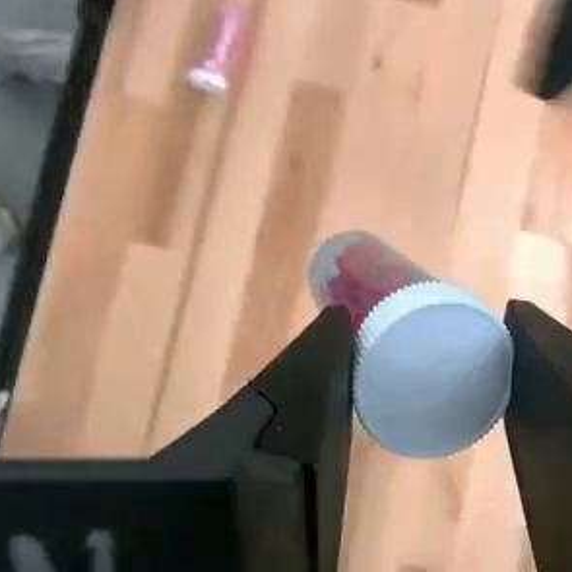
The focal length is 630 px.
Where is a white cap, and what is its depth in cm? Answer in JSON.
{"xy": [433, 369], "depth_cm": 9.5}
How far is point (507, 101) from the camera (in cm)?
44.6
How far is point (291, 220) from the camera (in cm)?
44.1
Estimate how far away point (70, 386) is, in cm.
43.4
